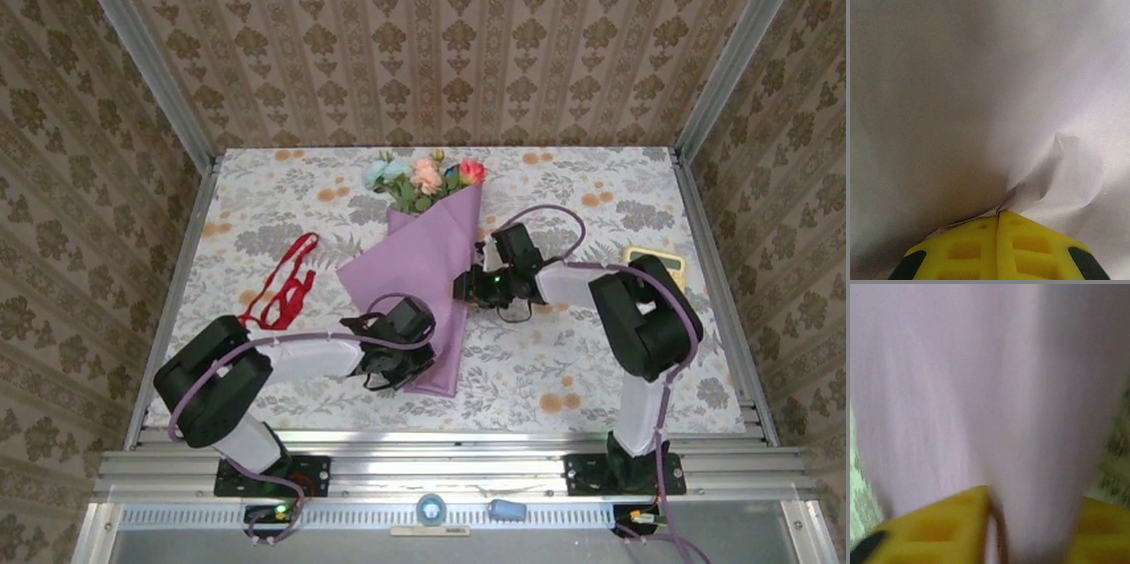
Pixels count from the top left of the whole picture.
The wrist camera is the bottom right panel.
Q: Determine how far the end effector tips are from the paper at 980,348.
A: Roughly 6.0 cm.
